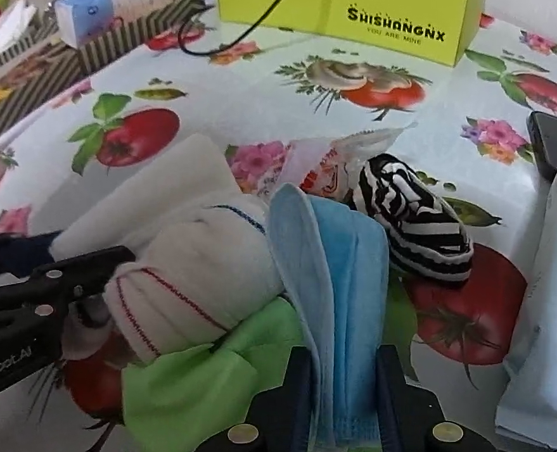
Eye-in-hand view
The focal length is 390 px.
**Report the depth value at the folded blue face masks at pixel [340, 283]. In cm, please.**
11.2 centimeters

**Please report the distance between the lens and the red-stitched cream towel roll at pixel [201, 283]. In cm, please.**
13.6 centimeters

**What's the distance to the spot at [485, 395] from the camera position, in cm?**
13.3 centimeters

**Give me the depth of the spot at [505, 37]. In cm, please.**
36.1 centimeters

